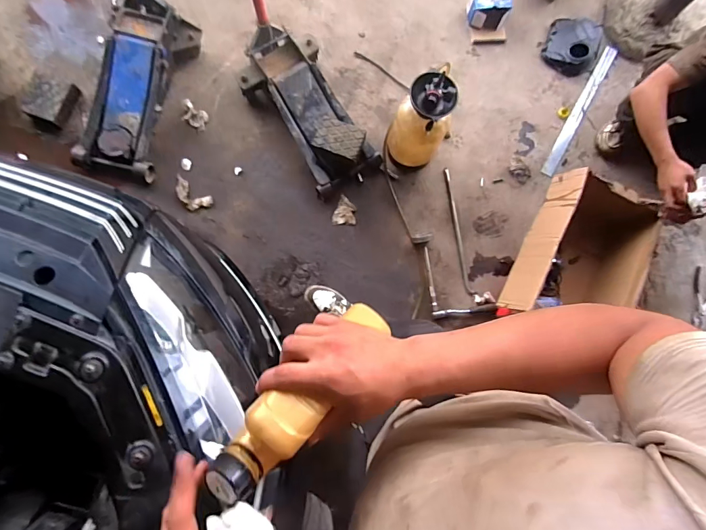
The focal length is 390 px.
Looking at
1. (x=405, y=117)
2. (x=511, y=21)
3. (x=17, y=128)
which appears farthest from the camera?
(x=511, y=21)

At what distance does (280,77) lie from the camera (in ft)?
4.44

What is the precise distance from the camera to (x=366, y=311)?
0.46 metres

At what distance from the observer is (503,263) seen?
1.42 meters

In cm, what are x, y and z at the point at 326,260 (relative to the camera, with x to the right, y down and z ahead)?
(-9.6, -1.6, 143.7)

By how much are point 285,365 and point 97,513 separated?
18.25 inches

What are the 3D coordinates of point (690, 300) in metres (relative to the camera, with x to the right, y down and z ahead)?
(1.185, 0.124, 1.342)

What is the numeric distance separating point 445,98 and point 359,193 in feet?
1.45

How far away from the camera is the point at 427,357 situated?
36.2 centimetres

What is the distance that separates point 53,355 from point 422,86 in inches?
41.60

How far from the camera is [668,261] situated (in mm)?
1380

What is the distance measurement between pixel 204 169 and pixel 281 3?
2.365 ft

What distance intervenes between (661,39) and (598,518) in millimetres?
1951

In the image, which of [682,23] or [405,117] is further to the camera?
[682,23]

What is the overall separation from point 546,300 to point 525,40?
101.8 centimetres

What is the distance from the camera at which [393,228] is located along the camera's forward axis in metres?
1.45

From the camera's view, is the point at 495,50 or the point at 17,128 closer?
the point at 17,128

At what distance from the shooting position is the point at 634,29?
1.47 metres

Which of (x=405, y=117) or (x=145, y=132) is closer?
(x=405, y=117)

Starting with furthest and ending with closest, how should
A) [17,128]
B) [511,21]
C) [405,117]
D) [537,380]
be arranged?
[511,21]
[17,128]
[405,117]
[537,380]

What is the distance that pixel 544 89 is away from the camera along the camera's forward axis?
4.935 feet

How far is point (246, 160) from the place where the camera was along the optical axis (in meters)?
1.42

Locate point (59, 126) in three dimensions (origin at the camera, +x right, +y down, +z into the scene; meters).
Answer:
(-1.021, -0.483, 1.384)
